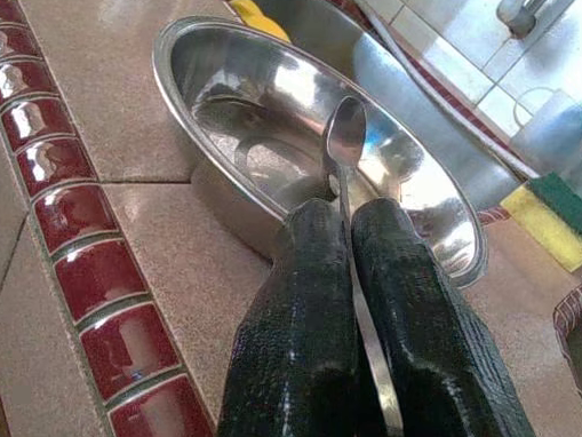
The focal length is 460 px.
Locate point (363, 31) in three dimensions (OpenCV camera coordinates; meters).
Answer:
(0.095, -0.248, 0.599)

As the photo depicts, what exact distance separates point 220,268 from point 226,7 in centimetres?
23.8

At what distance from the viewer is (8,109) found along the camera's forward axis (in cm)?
14.4

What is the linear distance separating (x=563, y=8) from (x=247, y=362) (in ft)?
2.026

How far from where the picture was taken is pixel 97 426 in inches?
4.01

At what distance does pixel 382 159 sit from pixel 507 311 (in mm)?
96

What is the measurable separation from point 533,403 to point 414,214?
93mm

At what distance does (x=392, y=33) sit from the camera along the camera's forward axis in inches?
24.73

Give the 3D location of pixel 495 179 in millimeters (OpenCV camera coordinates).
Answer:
(219, -42, 487)

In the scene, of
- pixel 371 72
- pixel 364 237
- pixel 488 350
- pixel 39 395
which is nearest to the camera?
pixel 488 350

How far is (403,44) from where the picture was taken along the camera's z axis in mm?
616

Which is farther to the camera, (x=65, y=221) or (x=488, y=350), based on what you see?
(x=65, y=221)

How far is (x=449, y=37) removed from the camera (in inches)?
24.00

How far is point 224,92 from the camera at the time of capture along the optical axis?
0.206 meters

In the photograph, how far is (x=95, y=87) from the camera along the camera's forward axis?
16.7cm

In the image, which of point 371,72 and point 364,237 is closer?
point 364,237

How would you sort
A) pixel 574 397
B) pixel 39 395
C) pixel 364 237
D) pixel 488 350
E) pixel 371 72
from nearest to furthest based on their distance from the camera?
pixel 488 350 < pixel 364 237 < pixel 39 395 < pixel 574 397 < pixel 371 72

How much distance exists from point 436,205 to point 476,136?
1.046 feet

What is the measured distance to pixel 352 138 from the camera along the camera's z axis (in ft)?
0.690

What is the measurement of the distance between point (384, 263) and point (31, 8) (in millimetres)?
184

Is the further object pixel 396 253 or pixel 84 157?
pixel 84 157

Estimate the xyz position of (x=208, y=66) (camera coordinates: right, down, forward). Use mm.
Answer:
(-35, -64, 194)

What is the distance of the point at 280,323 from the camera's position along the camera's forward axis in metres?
0.063
